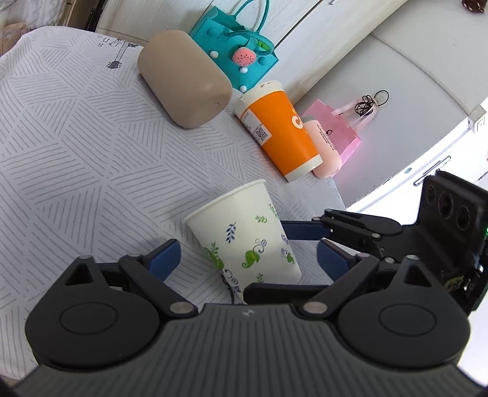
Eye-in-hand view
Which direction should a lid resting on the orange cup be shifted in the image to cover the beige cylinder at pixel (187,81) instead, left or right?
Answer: left
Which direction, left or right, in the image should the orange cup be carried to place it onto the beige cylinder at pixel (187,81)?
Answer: left
